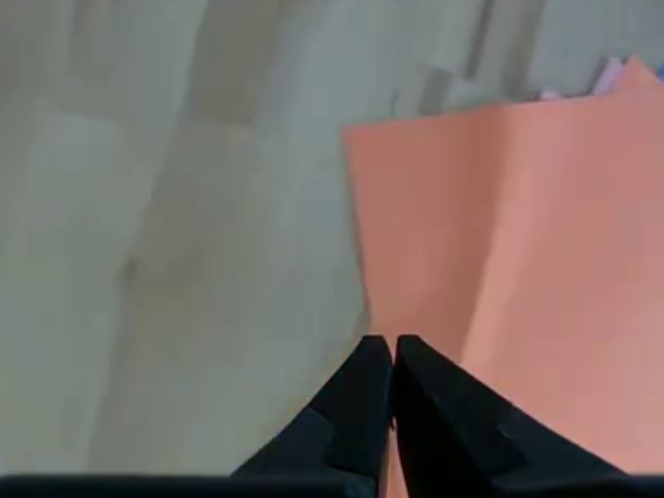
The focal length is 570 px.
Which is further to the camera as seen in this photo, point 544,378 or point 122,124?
point 544,378

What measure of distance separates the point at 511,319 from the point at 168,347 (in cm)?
14.5

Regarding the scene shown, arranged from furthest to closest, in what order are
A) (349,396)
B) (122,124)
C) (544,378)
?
(544,378), (122,124), (349,396)

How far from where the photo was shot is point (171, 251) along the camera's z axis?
21.6 centimetres

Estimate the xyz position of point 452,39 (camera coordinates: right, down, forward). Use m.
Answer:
(0.049, -0.086, 0.232)

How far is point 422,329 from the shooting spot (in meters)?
0.237

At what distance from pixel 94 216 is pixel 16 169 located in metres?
0.031

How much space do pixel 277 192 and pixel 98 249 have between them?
0.071 meters

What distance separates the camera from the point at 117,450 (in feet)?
0.710

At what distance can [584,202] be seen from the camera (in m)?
0.248

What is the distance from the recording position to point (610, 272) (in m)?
0.253

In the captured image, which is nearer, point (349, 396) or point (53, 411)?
point (349, 396)

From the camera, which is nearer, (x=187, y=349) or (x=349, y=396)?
(x=349, y=396)

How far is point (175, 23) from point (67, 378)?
0.139 meters

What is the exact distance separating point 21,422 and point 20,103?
0.385 feet

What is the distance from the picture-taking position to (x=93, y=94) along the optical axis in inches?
8.16

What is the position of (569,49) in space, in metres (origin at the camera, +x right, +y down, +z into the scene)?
(0.102, -0.086, 0.243)

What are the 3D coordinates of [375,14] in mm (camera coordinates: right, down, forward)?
(17, -93, 225)

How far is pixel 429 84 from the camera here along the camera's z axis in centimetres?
23.2

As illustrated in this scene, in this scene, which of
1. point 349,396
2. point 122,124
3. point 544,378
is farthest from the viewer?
point 544,378

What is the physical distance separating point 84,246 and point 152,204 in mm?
29

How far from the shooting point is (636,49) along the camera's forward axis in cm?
24.9

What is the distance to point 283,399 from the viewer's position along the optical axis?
0.747 feet
